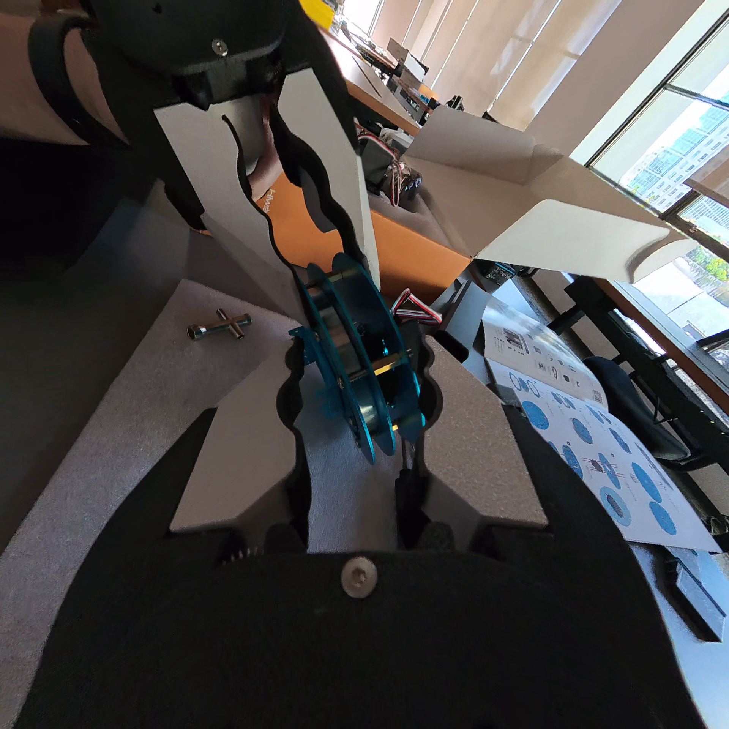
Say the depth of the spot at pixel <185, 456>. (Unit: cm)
7.6 cm from the camera.
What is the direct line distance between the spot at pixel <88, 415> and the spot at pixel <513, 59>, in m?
Somewhere around 6.720 m.
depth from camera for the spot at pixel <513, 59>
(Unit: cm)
The spot at pixel <513, 59> sits about 452.5 cm away.
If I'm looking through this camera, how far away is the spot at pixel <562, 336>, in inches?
Estimated at 123.3 in.
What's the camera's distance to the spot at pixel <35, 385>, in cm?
The spot at pixel <35, 385> sits about 15.0 cm away.
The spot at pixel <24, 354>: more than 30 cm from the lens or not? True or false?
False.
